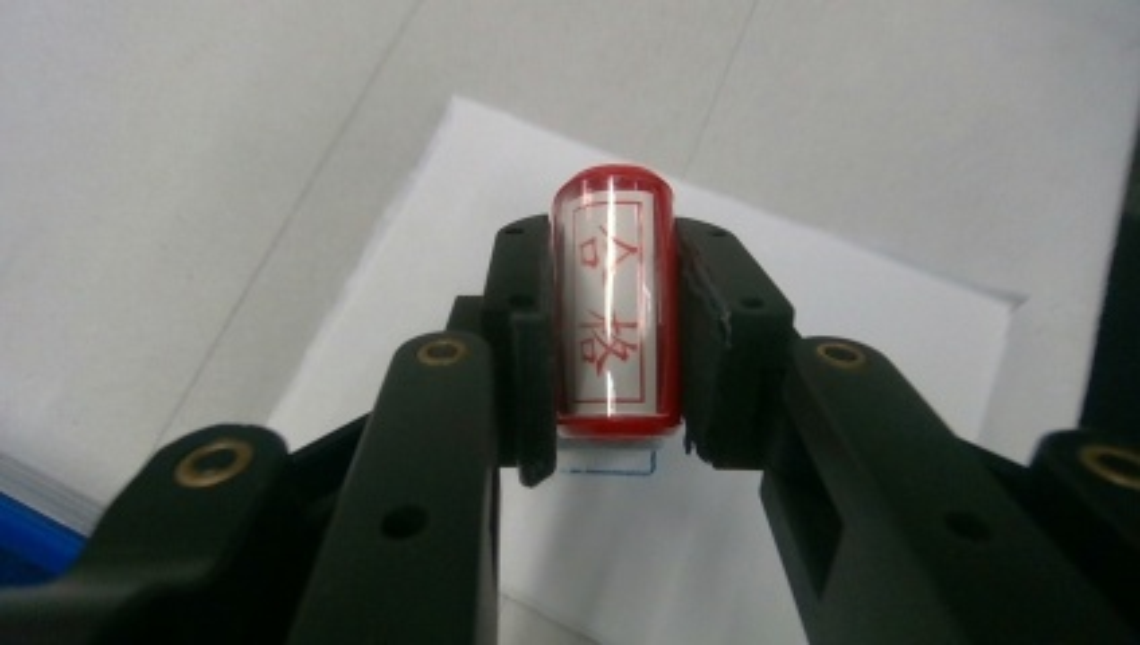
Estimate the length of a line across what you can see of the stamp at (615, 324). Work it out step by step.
Physical span ≈ 4.8 cm
Endpoints: (611, 165), (618, 436)
Apparent span = √((618 − 611)² + (436 − 165)²) = 271 px
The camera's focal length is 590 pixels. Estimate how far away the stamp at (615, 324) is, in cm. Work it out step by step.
Distance = focal length × physical span / apparent span = 590 × 4.8 / 271 = 10.5 cm
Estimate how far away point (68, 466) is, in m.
0.139
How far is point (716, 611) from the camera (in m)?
0.127
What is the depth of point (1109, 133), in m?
0.158
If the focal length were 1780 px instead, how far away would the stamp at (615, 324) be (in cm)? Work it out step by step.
Distance = focal length × physical span / apparent span = 1780 × 4.8 / 271 = 31.5 cm
